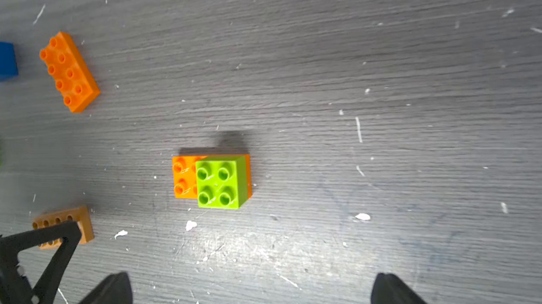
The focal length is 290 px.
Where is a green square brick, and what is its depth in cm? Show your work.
Position in the image: (221, 171)
Edges: (197, 184), (246, 180)
Size in pixels = √((246 - 197)² + (184 - 180)²) = 49 px
True size ≈ 3.5 cm
Distance from the camera = focal length · true size / size in pixels = 290 · 3.5 / 49 = 20.7 cm
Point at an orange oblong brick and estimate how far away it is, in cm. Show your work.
Position in the image: (69, 71)
Edges: (50, 38), (87, 105)
Size in pixels = √((87 - 50)² + (105 - 38)²) = 77 px
True size ≈ 6.8 cm
Distance from the camera = focal length · true size / size in pixels = 290 · 6.8 / 77 = 25.6 cm
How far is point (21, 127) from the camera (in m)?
0.313
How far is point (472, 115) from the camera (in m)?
0.177
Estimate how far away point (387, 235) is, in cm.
19.8
